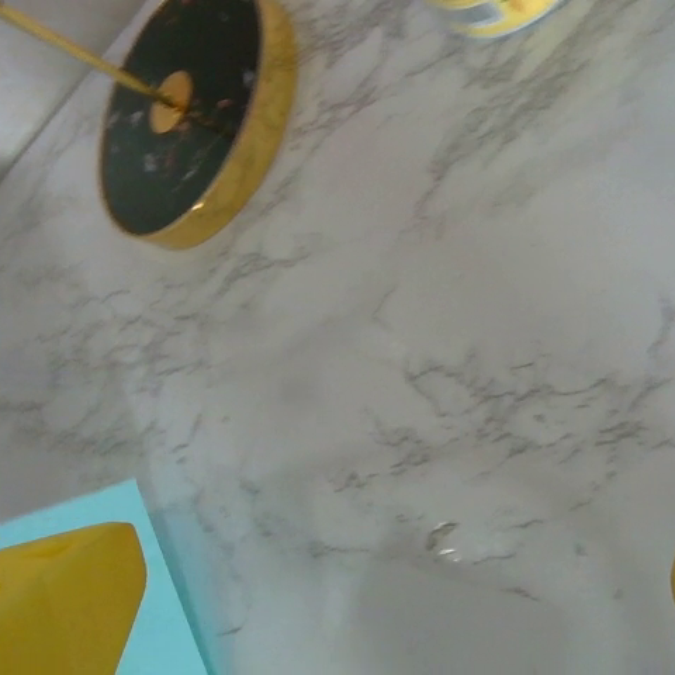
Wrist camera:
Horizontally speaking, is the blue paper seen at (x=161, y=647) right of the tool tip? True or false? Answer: false
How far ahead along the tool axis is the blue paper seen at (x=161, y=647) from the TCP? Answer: approximately 99 millimeters
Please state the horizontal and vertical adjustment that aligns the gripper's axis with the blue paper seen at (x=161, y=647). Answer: left: 113 millimeters and down: 159 millimeters
